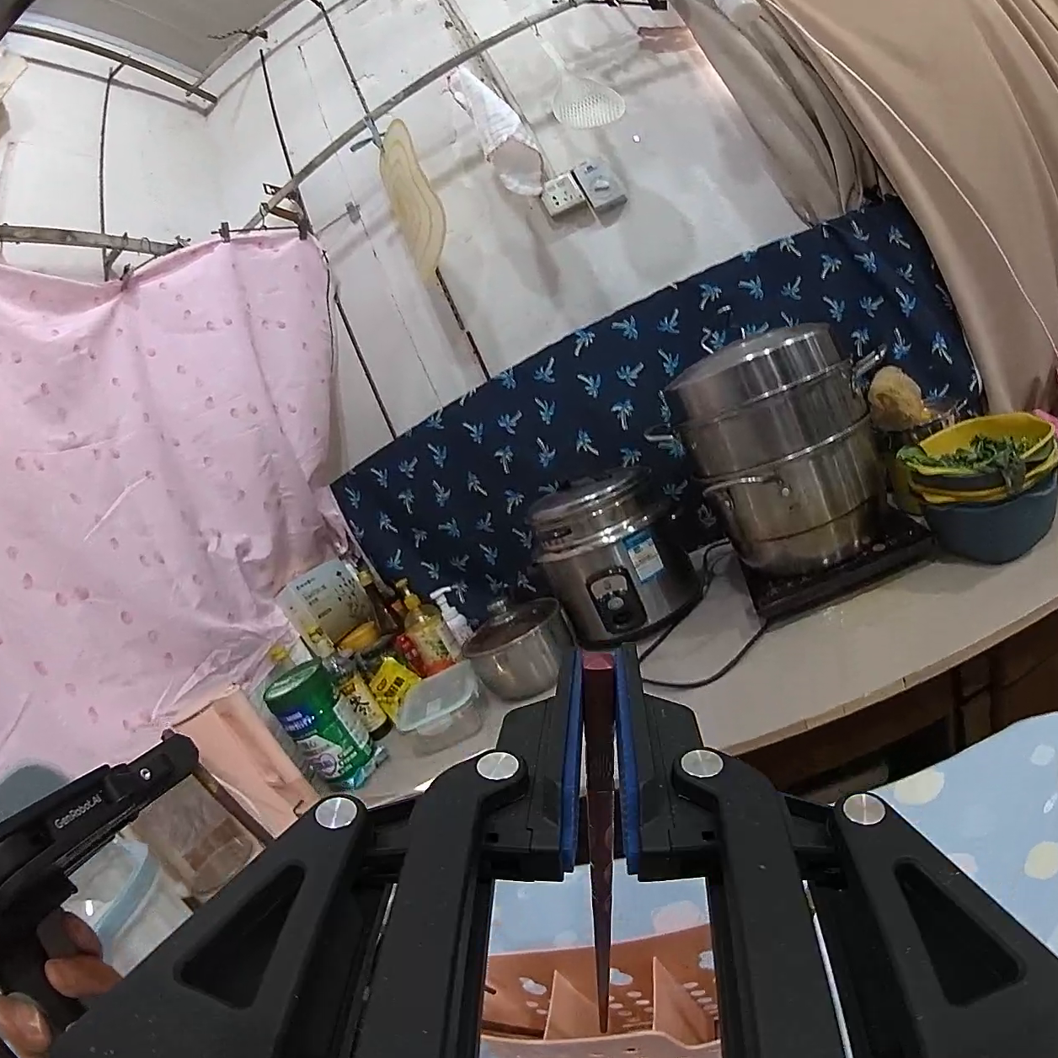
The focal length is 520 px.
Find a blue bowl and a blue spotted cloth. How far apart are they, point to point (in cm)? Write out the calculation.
Blue bowl: pixel (997, 533), depth ≈ 51.2 cm
Blue spotted cloth: pixel (435, 506), depth ≈ 113.6 cm
Gap in the image plane ≈ 86.7 cm
Depth gap = 113.6 - 51.2 = 62.4 cm
Distance = √(gap in the image plane² + depth gap²) = √(86.7² + 62.4²) = 106.8 cm
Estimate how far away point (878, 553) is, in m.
0.652
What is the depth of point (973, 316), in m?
0.725
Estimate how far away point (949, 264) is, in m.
0.712
